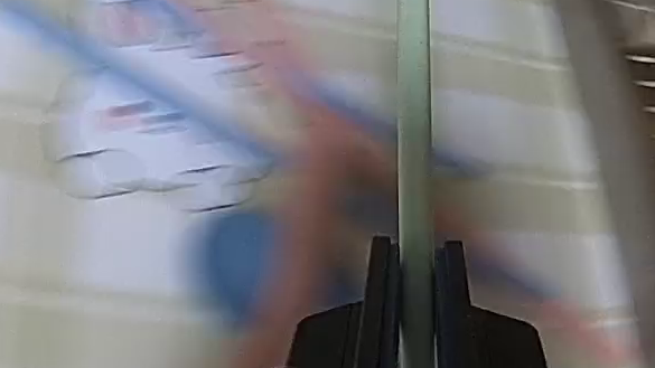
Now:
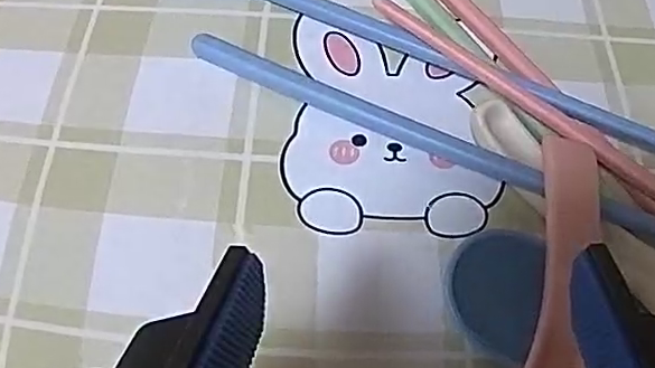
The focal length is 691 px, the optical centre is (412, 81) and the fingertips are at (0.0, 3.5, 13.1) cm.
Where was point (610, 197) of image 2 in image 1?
[357, 187]
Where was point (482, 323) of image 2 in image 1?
[213, 294]
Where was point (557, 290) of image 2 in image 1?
[286, 269]
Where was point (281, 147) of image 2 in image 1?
[58, 108]
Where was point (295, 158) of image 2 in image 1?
[69, 120]
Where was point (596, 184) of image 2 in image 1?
[344, 173]
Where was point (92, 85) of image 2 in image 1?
out of view
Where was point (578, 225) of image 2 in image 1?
[319, 210]
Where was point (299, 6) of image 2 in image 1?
out of view
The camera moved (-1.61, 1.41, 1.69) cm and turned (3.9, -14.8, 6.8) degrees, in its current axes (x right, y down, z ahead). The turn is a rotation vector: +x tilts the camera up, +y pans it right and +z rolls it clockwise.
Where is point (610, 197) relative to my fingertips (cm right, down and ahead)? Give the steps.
Same point in image 1: (357, 187)
Lens distortion: too large to triangulate
Depth ~ 21.0 cm
Right of the camera ~ 6.3 cm
Down from the camera ~ 3.7 cm
Offset = (right, down, depth) - fingertips = (6.3, 3.7, 21.0) - (0.0, 3.5, 13.1) = (6.3, 0.2, 7.9) cm
Would closing now pinch that exact spot? no
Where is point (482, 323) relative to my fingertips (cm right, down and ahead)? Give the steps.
Same point in image 1: (213, 294)
Lens distortion: too large to triangulate
Depth ~ 16.8 cm
Right of the camera ~ 1.8 cm
Down from the camera ~ 6.2 cm
Offset = (right, down, depth) - fingertips = (1.8, 6.2, 16.8) - (0.0, 3.5, 13.1) = (1.8, 2.7, 3.7) cm
Would closing now pinch that exact spot? no
